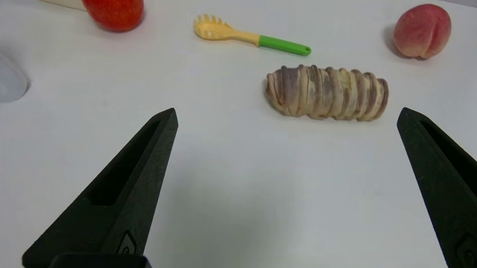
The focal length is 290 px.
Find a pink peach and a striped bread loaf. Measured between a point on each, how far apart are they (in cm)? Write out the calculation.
Pink peach: pixel (422, 30), depth ≈ 38.3 cm
Striped bread loaf: pixel (327, 92), depth ≈ 33.8 cm
Gap across the image ≈ 16.3 cm
Depth gap = 38.3 - 33.8 = 4.5 cm
Total distance = √(gap across the image² + depth gap²) = √(16.3² + 4.5²) = 16.9 cm
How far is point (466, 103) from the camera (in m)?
0.394
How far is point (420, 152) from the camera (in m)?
0.101
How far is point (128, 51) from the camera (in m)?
0.401
